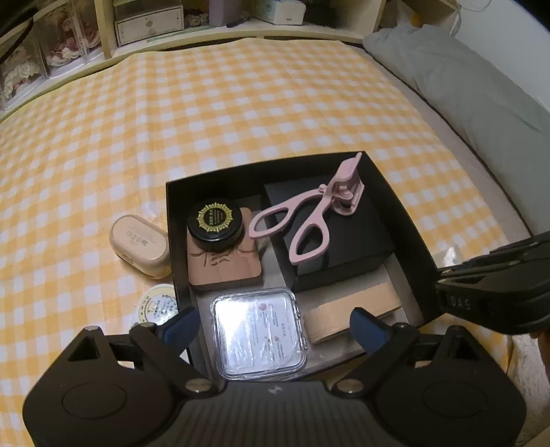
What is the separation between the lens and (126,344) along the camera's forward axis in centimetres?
8.3

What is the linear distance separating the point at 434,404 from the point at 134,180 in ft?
1.073

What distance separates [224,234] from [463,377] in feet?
0.635

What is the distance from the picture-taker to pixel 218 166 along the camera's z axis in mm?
290

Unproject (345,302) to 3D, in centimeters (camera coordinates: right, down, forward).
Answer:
(5.6, 4.0, 19.2)

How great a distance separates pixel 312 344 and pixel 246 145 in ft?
0.811

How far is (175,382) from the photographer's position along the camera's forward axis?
0.061 meters

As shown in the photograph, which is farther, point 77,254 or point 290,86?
point 290,86

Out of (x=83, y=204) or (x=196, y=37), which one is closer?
(x=83, y=204)

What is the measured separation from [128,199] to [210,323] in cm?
17.2

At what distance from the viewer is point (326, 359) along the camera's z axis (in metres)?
0.205

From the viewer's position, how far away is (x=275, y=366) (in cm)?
19.4

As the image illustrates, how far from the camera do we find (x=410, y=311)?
0.735ft

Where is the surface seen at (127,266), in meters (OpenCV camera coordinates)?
(-0.146, 0.016, 0.225)

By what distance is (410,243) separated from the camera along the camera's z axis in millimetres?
206

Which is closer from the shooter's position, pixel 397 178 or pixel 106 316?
pixel 106 316

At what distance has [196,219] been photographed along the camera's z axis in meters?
0.217

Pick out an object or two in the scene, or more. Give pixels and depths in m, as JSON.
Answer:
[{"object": "pink eyelash curler", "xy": [317, 209], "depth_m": 0.205}, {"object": "black inner box", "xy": [347, 248], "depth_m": 0.212}, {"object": "tan compact", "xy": [225, 268], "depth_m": 0.218}, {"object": "black open box", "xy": [402, 213], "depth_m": 0.207}, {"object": "beige oval case", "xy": [139, 246], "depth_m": 0.203}, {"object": "black round jar", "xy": [215, 221], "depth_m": 0.217}]
